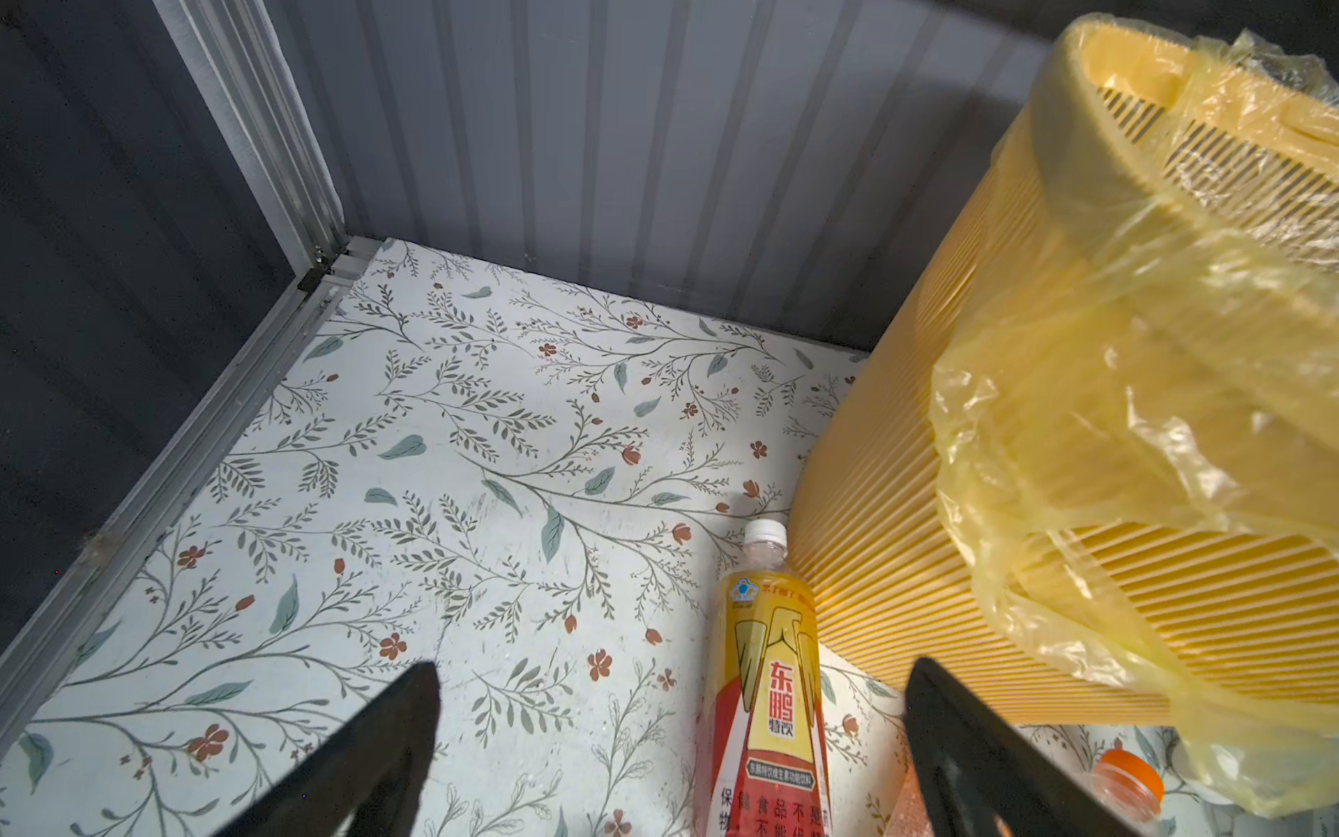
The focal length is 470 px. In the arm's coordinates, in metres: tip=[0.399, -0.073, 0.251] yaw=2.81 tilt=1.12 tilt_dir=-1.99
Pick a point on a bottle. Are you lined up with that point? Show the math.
Bottle: pixel (760, 722)
Going straight down, the gripper lands at: (590, 763)
Offset right in the picture ~ 0.085 m
Offset up in the picture ~ 0.013 m
Picture right, in the arm's axes = (cos(yaw), sin(yaw)) = (cos(2.81), sin(2.81)) = (-0.946, 0.326)
Picture up, in the arm's axes = (-sin(yaw), cos(yaw)) = (-0.326, -0.946)
Move = offset right * picture right + offset up * picture up = 0.085 * (-0.946, 0.326) + 0.013 * (-0.326, -0.946) = (-0.085, 0.015) m
New position = tip + move = (0.399, -0.073) + (-0.085, 0.015) = (0.314, -0.058) m
Distance to move = sqrt((-0.085)**2 + 0.015**2) = 0.086 m
Lined up (within 0.02 m)? 0.086 >= 0.02, so no
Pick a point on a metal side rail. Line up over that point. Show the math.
Metal side rail: pixel (137, 527)
Going straight down, the gripper lands at: (590, 763)
Offset right in the picture ~ -0.328 m
Offset up in the picture ~ 0.128 m
Picture right, in the arm's axes = (cos(yaw), sin(yaw)) = (cos(2.81), sin(2.81)) = (-0.946, 0.326)
Picture up, in the arm's axes = (-sin(yaw), cos(yaw)) = (-0.326, -0.946)
Move = offset right * picture right + offset up * picture up = -0.328 * (-0.946, 0.326) + 0.128 * (-0.326, -0.946) = (0.269, -0.228) m
New position = tip + move = (0.399, -0.073) + (0.269, -0.228) = (0.668, -0.301) m
Distance to move = sqrt(0.269**2 + (-0.228)**2) = 0.353 m
Lined up to begin with (within 0.02 m)? 0.353 >= 0.02, so no
